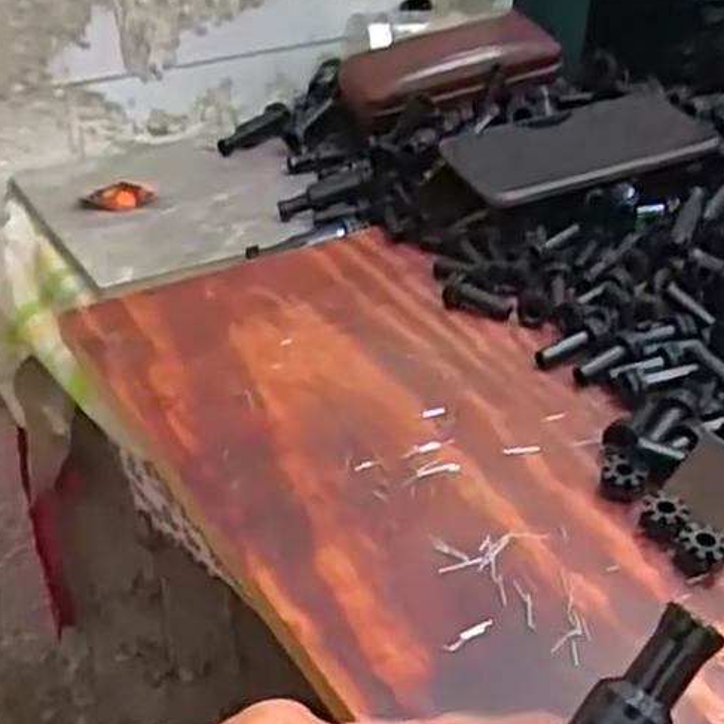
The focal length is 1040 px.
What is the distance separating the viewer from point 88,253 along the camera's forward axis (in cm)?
66.9

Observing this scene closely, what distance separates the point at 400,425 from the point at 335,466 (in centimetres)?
4.1

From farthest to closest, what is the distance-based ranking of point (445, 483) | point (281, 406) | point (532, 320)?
point (532, 320) → point (281, 406) → point (445, 483)

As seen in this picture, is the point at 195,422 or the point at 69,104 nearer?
the point at 195,422

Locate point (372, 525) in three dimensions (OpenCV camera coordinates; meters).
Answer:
(0.004, 0.068, 0.432)

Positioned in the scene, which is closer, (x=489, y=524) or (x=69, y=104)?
(x=489, y=524)

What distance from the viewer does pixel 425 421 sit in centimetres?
49.7

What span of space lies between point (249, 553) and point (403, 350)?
17.4cm

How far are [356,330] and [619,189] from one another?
7.48 inches

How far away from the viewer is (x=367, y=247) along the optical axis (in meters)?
0.656

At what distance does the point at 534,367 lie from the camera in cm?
53.8

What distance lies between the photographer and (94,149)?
797mm

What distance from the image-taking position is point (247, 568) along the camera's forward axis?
41.2 cm

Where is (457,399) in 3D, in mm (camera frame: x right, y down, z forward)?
(47, 18, 511)

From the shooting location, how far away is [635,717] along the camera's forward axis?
0.210 metres

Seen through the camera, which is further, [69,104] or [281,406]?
[69,104]

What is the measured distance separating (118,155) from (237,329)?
0.302 metres

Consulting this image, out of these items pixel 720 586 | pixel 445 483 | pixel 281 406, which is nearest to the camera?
pixel 720 586

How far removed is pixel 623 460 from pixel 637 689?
252 millimetres

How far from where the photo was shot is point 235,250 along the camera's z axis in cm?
66.8

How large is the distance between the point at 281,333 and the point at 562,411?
0.519 feet

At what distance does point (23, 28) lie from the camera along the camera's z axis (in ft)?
2.398

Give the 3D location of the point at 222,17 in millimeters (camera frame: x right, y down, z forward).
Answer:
(-109, -269, 809)
